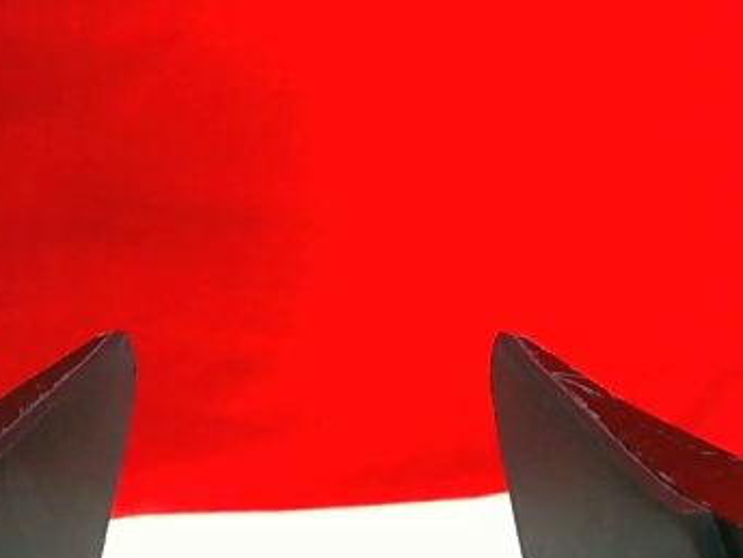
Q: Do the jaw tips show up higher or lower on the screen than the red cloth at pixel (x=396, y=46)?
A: lower
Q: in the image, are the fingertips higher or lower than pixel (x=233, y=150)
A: lower
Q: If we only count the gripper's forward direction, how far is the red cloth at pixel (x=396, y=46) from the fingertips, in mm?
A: 94 millimeters
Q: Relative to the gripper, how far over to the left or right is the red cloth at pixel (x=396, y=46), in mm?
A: right 22 millimeters
